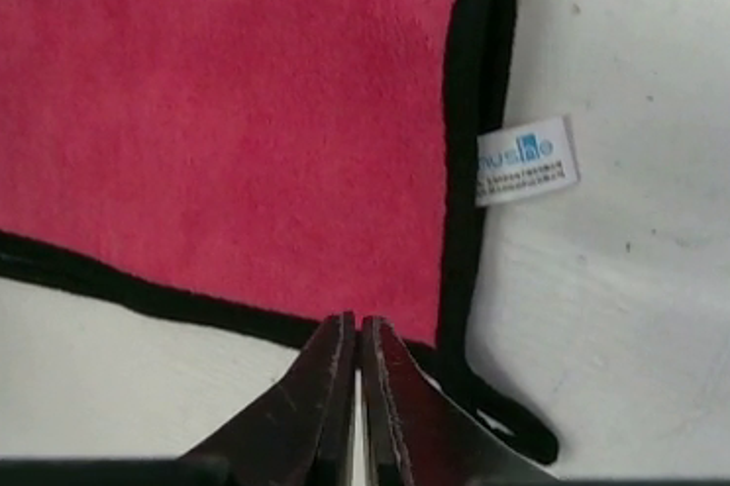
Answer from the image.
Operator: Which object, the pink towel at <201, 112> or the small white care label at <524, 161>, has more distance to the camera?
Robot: The pink towel
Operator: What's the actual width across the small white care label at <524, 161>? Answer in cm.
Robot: About 2.7cm
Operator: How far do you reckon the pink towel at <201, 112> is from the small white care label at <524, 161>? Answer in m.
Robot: About 0.111m
